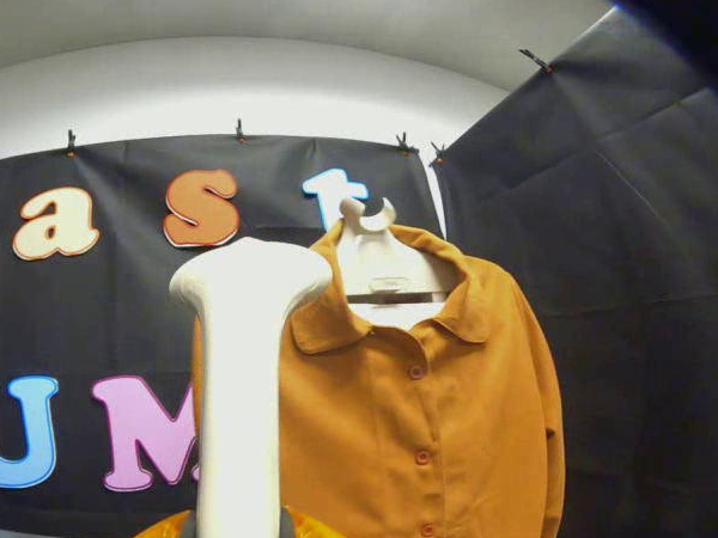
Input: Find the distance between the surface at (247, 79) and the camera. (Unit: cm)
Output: ~129.3 centimeters.
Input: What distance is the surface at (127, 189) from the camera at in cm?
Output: ~92.2 centimeters.
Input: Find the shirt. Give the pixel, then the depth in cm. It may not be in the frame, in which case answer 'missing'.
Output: (424, 439), 36.5 centimeters
